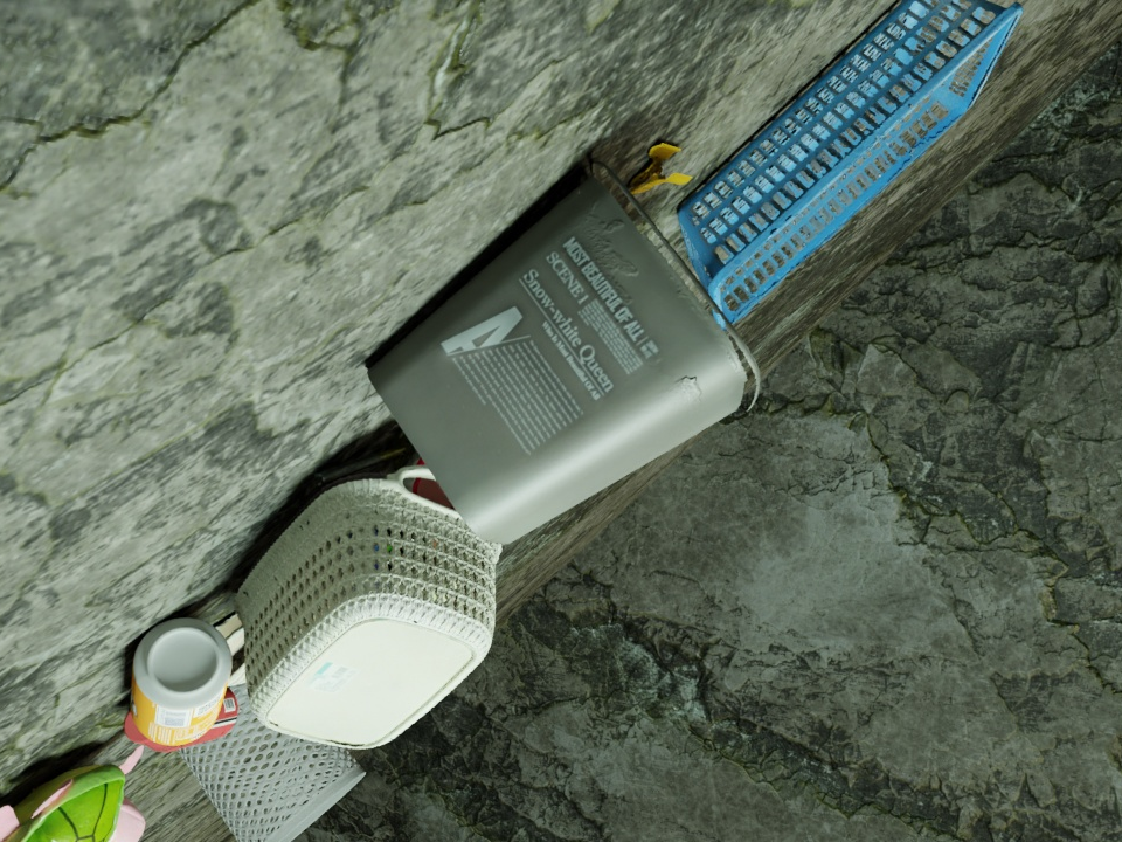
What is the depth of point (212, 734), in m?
1.04
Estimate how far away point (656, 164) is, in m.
0.82
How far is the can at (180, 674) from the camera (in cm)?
94.0
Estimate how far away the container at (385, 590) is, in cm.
91.1
